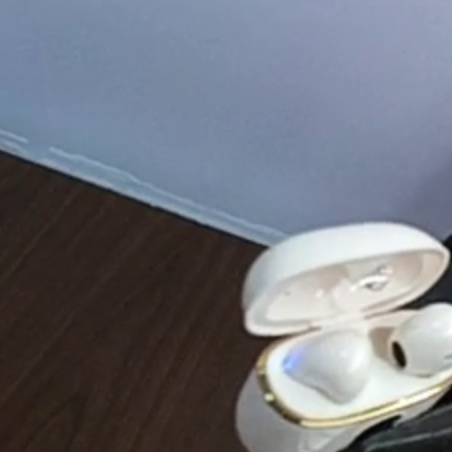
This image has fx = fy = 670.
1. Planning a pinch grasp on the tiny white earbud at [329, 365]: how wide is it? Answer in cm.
1.5
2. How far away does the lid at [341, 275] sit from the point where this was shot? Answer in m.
0.140
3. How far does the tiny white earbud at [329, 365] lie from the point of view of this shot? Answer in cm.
12.8
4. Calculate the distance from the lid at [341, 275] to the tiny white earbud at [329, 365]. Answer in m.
0.021
